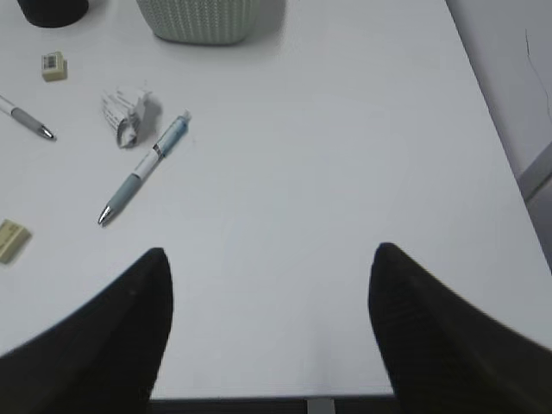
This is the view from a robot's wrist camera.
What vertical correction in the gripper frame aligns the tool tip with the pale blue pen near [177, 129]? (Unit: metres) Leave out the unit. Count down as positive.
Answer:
+0.048
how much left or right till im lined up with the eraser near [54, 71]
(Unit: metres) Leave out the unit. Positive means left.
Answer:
+0.229
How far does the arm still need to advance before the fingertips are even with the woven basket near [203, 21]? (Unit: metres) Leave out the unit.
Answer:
0.410
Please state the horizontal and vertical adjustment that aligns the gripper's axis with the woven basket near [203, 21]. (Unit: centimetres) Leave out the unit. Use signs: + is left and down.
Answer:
(+6.9, -4.9)
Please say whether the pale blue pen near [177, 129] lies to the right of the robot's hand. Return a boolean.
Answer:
false
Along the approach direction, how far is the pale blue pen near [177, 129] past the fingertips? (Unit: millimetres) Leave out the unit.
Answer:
320
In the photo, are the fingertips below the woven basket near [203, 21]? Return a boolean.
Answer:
true
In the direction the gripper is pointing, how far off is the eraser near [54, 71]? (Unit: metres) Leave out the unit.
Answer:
0.379
